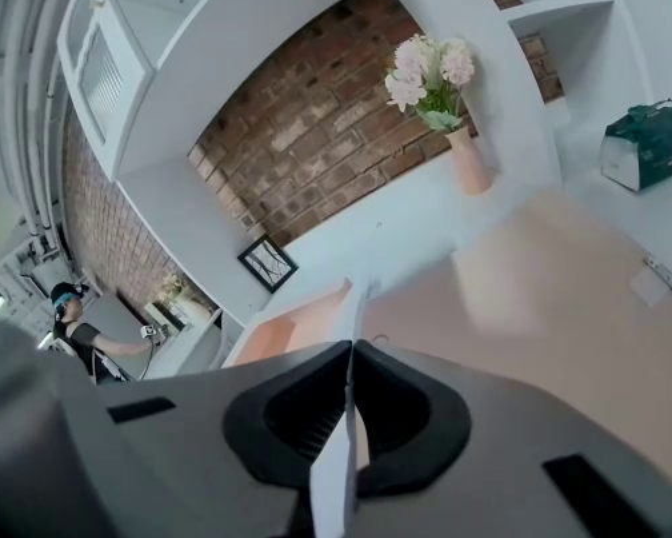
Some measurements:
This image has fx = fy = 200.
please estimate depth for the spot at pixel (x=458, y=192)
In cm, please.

38.1 centimeters

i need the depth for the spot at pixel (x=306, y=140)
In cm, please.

48.9 centimeters

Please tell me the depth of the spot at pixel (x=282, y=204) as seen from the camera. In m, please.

0.629 meters

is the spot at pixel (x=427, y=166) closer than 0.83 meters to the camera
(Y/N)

Y

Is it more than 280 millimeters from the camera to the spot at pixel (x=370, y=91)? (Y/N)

Y

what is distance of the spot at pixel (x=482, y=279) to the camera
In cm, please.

20.3 centimeters

